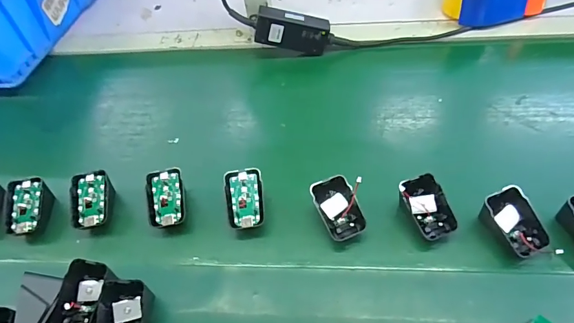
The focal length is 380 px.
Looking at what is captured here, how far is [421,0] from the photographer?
2.333 ft

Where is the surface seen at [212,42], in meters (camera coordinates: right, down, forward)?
(-0.134, -0.214, 0.701)

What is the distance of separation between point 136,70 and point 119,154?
189 millimetres

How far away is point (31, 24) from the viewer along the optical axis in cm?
67.9

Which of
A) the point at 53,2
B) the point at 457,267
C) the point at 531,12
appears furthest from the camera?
the point at 53,2

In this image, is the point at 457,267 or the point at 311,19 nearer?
the point at 457,267

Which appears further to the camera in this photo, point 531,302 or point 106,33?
point 106,33

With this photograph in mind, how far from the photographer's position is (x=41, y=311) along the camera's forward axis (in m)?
0.370

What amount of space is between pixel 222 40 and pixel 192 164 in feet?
0.893

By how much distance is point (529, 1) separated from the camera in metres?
0.618

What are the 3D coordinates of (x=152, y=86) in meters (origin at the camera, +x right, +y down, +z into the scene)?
(-0.220, -0.122, 0.640)

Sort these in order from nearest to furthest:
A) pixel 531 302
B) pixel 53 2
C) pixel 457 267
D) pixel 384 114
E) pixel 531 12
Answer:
pixel 531 302, pixel 457 267, pixel 384 114, pixel 531 12, pixel 53 2

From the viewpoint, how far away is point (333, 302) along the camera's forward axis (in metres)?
0.380

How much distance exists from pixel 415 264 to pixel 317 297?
0.111m

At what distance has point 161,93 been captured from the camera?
0.627m

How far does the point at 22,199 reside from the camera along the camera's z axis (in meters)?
0.476

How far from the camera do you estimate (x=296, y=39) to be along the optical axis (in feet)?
2.034

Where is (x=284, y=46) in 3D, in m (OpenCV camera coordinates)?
(-0.003, -0.186, 0.629)

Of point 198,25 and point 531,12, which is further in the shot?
point 198,25

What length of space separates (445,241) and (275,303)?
0.652ft

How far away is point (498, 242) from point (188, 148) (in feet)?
1.352

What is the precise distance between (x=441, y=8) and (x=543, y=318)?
539mm

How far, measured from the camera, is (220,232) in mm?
457
